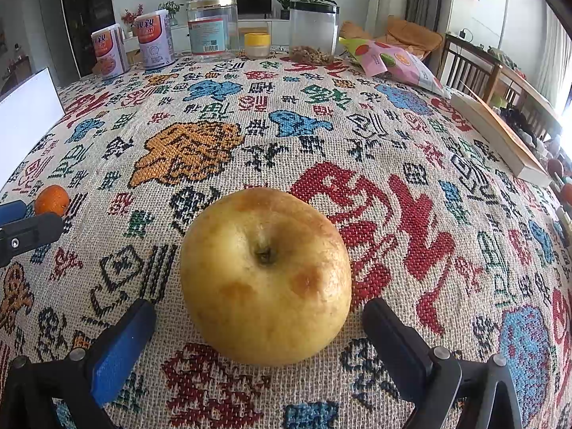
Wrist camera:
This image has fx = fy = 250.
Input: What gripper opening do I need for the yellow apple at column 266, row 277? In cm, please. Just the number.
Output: 6.2
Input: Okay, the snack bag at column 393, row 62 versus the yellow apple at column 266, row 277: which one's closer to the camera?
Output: yellow apple
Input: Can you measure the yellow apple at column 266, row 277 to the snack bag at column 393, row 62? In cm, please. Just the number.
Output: 41.8
